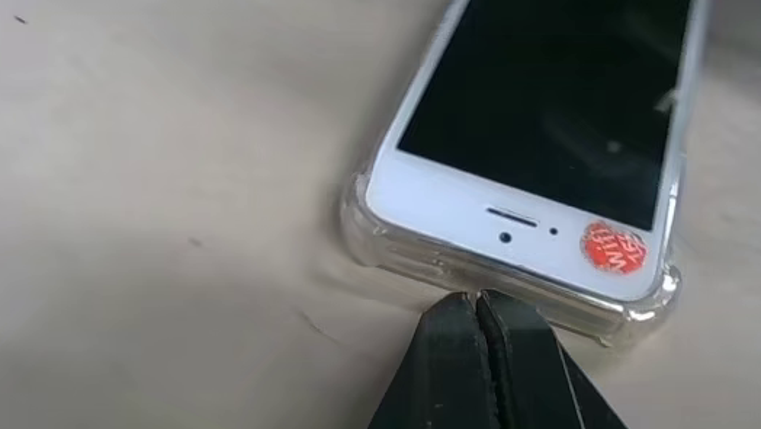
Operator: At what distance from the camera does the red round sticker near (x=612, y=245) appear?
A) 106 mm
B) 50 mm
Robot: A)
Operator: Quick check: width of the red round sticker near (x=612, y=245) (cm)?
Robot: 1.2 cm.
